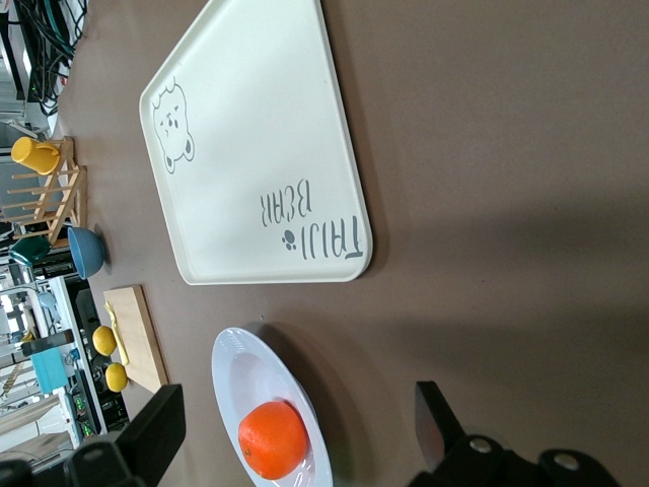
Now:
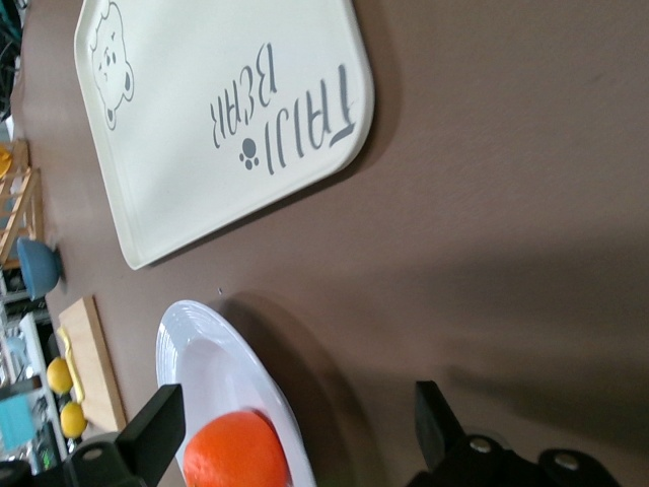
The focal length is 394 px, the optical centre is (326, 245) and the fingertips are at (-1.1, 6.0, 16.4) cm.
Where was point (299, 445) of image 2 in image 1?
[316, 426]
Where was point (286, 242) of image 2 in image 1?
[313, 302]
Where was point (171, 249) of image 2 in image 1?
[224, 282]
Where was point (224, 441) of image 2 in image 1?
[266, 422]
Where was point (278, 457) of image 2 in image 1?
[302, 432]
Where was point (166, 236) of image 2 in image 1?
[219, 269]
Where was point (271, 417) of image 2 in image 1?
[296, 406]
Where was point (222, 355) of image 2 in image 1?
[262, 363]
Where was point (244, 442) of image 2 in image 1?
[279, 422]
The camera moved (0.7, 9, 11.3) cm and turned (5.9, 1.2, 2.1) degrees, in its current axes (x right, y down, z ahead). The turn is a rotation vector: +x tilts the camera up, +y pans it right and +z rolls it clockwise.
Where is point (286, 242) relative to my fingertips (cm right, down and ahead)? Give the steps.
In image 1: (313, 302)
Lens distortion: small
With the camera's turn undone = (313, 302) rotated by (-5.9, -1.2, -2.1) degrees = (307, 345)
Disparity in y = 345 - 242 = 103 px
Pixels from centre = 345 - 245 = 100 px
Depth = (focal length * move down - pixels from centre * move ahead) / disparity = (394 * 9 - 100 * 11.3) / 103 = (3546 - 1130) / 103 = 2416 / 103 = 23.5 cm
Right of the camera = (x - centre x) * depth / focal length = (286 - 326) * 23.5 / 394 = -2.4 cm
Down from the camera = (y - centre y) * depth / focal length = (242 - 245) * 23.5 / 394 = -0.2 cm
From the fingertips = (right, down, depth) - fingertips = (-2.4, -0.2, 23.5) - (-1.1, 6.0, 16.4) = (-1.3, -6.2, 7.1) cm
Between the fingers? no
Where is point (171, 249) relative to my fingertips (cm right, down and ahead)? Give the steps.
In image 1: (224, 282)
Lens distortion: small
With the camera's turn undone = (224, 282) rotated by (-5.9, -1.2, -2.1) degrees = (216, 328)
Disparity in y = 328 - 249 = 79 px
Pixels from centre = 328 - 245 = 83 px
Depth = (focal length * move down - pixels from centre * move ahead) / disparity = (394 * 9 - 83 * 11.3) / 79 = (3546 - 937.9) / 79 = 2608.1 / 79 = 33.0 cm
Right of the camera = (x - centre x) * depth / focal length = (171 - 326) * 33.0 / 394 = -13.0 cm
Down from the camera = (y - centre y) * depth / focal length = (249 - 245) * 33.0 / 394 = 0.3 cm
From the fingertips = (right, down, depth) - fingertips = (-13.0, 0.3, 33.0) - (-1.1, 6.0, 16.4) = (-11.9, -5.7, 16.6) cm
Between the fingers? no
